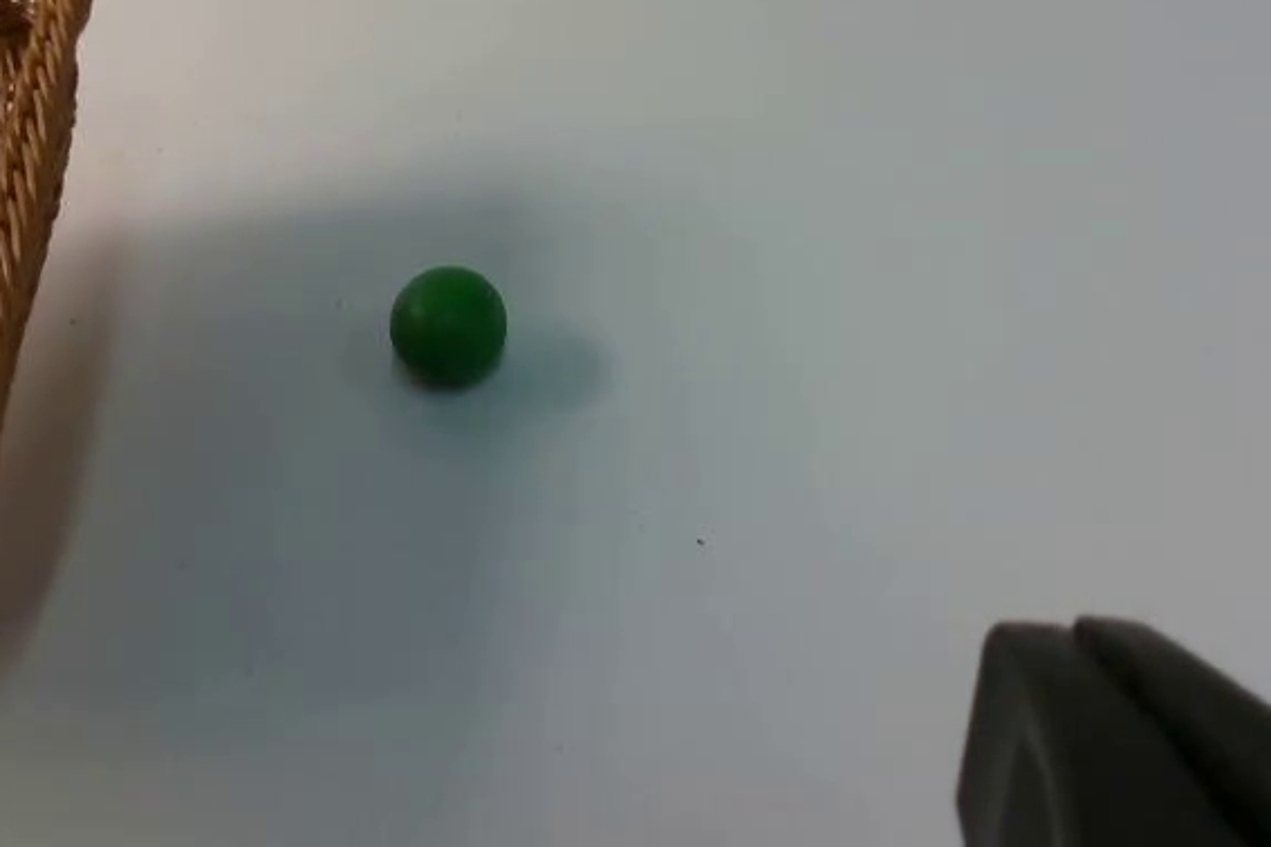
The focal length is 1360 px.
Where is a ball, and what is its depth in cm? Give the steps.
Position in the image: (449, 323)
Endpoints: (449, 265), (449, 391)
Apparent size = 391 - 265 = 126 px
Actual size ~ 4.8 cm
Depth = focal length * actual size / apparent size = 1360 * 4.8 / 126 = 51.8 cm
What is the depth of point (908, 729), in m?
0.416
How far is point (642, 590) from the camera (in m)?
0.458
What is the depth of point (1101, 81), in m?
0.595
